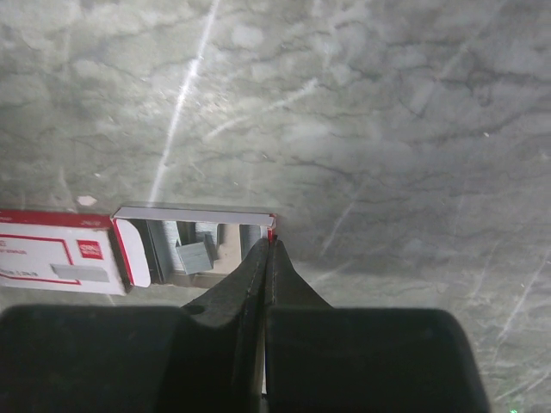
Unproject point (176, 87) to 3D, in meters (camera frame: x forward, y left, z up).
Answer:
(0.118, 0.037, 0.041)

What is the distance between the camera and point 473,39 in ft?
0.339

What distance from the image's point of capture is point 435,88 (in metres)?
0.112

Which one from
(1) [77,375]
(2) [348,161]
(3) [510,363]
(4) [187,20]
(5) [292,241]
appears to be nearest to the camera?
(1) [77,375]

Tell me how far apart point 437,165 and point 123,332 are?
122mm

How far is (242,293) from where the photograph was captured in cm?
8.7

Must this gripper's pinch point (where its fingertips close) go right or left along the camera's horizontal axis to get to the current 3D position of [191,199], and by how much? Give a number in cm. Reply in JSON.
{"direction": "left", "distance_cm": 3.3}

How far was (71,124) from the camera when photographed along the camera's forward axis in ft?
0.421

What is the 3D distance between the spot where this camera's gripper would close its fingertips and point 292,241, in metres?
0.010

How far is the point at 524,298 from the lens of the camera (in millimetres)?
157

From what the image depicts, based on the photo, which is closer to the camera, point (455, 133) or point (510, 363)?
point (455, 133)

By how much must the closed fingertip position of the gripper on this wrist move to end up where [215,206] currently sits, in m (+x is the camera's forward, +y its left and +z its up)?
(-0.006, 0.023, 0.018)

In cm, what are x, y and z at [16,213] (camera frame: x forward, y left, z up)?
(15.0, 11.8, -0.4)

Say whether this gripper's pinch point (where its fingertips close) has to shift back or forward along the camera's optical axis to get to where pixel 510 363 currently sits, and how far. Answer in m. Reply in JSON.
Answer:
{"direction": "forward", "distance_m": 0.033}

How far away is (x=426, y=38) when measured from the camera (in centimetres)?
10.4

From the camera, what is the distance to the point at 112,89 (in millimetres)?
120

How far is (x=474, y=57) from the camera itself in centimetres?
10.6

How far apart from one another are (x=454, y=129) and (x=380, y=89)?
0.031 m

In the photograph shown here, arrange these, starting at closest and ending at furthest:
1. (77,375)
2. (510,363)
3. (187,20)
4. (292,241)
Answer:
(77,375)
(187,20)
(292,241)
(510,363)

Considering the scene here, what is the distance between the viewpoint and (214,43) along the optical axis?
0.110 meters

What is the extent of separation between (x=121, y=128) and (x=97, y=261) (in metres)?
0.062

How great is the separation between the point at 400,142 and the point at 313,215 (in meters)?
0.045

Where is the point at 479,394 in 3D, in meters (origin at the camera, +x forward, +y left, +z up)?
(0.029, -0.017, -0.016)

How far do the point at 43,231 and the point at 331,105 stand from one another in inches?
5.11

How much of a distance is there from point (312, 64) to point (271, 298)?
0.076 metres

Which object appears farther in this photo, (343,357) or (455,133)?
(455,133)

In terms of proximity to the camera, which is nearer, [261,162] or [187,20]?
[187,20]
